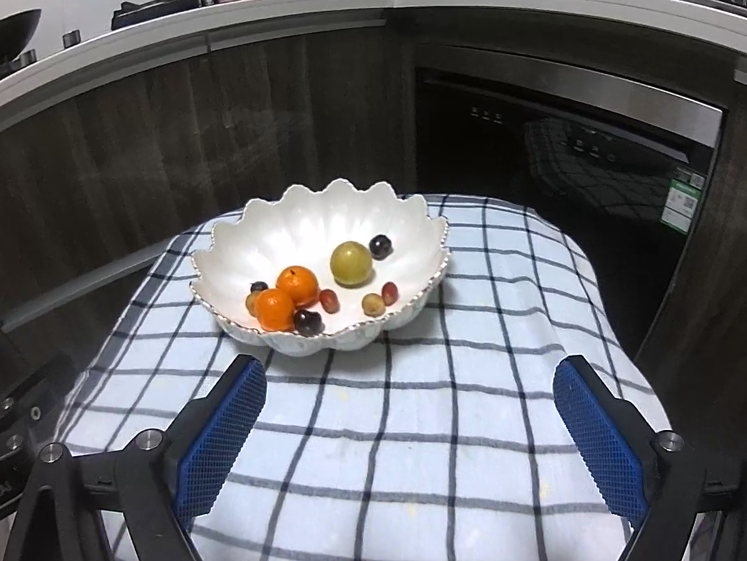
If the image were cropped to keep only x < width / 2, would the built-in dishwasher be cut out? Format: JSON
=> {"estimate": "yes"}
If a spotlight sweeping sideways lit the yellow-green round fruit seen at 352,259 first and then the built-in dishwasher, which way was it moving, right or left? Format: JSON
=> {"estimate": "right"}
